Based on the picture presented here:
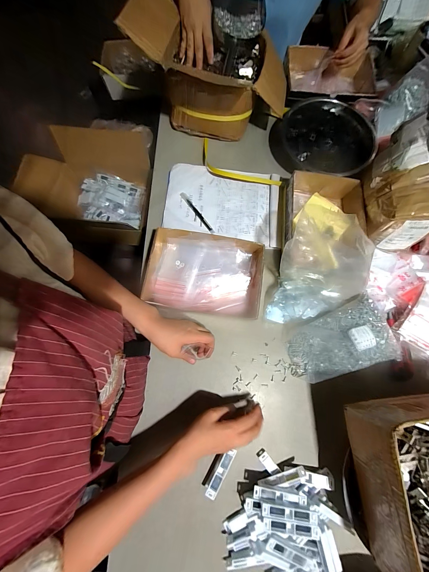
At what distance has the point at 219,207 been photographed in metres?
0.60

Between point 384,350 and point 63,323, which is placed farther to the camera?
point 384,350

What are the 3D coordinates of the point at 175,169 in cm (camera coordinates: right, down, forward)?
(-10.3, -31.1, 61.6)

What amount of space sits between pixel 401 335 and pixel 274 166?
531mm

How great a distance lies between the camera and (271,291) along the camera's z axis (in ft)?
1.82

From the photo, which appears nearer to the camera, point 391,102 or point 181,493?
point 181,493

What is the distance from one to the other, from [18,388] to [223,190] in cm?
56.8

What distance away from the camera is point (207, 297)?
521 millimetres

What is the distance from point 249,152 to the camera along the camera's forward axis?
0.66 metres

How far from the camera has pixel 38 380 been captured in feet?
0.68

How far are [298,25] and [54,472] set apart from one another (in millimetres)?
1188

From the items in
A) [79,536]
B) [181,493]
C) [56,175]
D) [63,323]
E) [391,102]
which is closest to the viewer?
[63,323]

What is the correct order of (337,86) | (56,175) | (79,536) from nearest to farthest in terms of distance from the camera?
1. (79,536)
2. (337,86)
3. (56,175)

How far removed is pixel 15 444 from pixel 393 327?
2.186 ft

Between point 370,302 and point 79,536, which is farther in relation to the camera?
point 370,302

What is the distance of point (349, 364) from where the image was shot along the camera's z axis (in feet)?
1.58

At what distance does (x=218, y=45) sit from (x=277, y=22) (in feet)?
1.08

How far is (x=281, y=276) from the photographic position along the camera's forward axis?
21.51 inches

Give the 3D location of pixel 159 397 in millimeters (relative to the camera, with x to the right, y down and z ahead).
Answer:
(-117, 239, 493)

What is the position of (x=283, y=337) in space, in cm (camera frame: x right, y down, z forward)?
(15.9, 11.9, 53.1)

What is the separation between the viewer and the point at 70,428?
222 mm

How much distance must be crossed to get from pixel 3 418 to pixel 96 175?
0.86 metres

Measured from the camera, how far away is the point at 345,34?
714 millimetres
